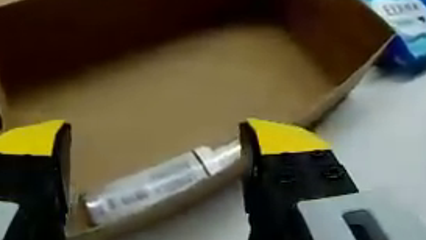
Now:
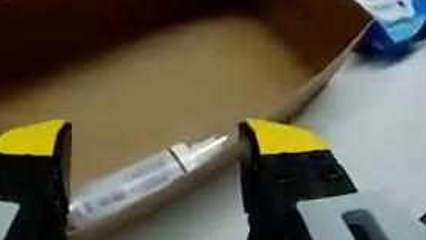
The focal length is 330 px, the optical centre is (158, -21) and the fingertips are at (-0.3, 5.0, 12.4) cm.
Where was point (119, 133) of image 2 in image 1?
[144, 135]
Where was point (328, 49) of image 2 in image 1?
[350, 61]
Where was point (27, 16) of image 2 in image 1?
[59, 16]
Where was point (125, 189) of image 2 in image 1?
[149, 189]
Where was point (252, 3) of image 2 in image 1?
[277, 14]
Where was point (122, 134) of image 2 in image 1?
[147, 136]
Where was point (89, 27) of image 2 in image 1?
[118, 30]
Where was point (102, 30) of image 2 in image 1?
[130, 33]
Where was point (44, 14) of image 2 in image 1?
[75, 15]
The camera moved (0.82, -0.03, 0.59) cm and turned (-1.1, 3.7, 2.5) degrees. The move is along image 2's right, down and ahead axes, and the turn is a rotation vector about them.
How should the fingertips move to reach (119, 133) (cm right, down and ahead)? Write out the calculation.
Match in image 1: (144, 135)
Lens distortion: too large to triangulate
Depth by eye ≈ 22.4 cm
Right of the camera ≈ -2.9 cm
Down from the camera ≈ 11.4 cm
From the fingertips = (right, down, depth) - fingertips = (-2.9, 11.4, 22.4) - (-0.3, 5.0, 12.4) = (-2.6, 6.4, 10.0) cm
Would closing now pinch that exact spot? no
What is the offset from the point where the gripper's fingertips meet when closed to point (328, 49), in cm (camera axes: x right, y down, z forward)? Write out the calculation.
Match in image 1: (350, 61)
Lens distortion: too large to triangulate
Depth by eye ≈ 27.0 cm
Right of the camera ≈ 15.6 cm
Down from the camera ≈ 6.4 cm
From the fingertips = (right, down, depth) - fingertips = (15.6, 6.4, 27.0) - (-0.3, 5.0, 12.4) = (15.9, 1.4, 14.6) cm
Would closing now pinch that exact spot? no
